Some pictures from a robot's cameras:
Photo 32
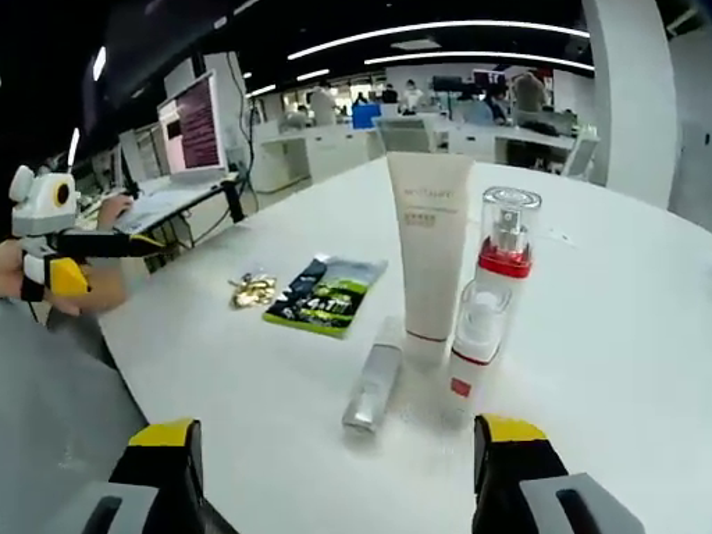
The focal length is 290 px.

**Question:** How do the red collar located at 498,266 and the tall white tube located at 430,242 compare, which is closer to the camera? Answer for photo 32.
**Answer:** The red collar.

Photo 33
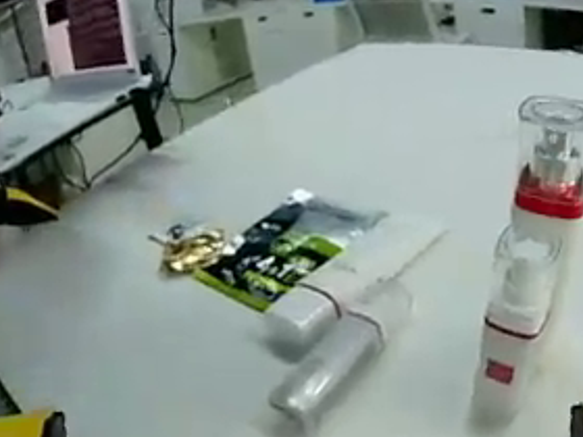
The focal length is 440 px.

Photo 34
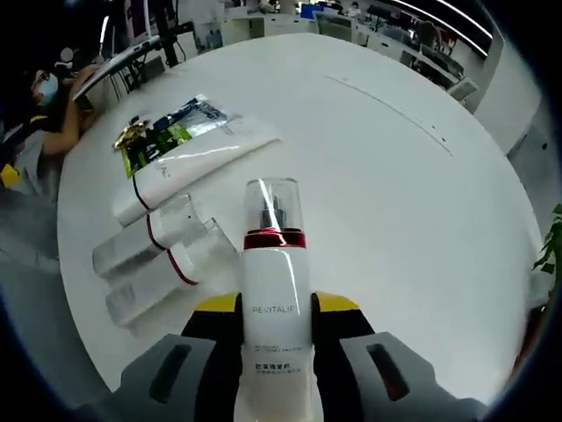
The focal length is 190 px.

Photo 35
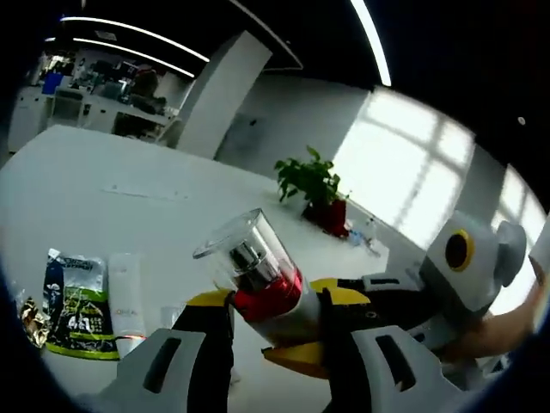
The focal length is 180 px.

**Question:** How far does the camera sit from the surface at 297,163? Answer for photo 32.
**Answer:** 393.5 cm.

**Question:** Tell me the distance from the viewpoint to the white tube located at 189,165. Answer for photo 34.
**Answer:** 15.4 cm.

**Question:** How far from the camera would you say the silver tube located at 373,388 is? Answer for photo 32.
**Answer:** 21.7 cm.

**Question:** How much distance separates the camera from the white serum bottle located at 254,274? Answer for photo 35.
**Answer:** 7.6 cm.

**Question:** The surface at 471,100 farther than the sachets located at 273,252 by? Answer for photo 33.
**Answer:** 26.0 cm.

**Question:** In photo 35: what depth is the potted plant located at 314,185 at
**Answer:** 89.8 cm.

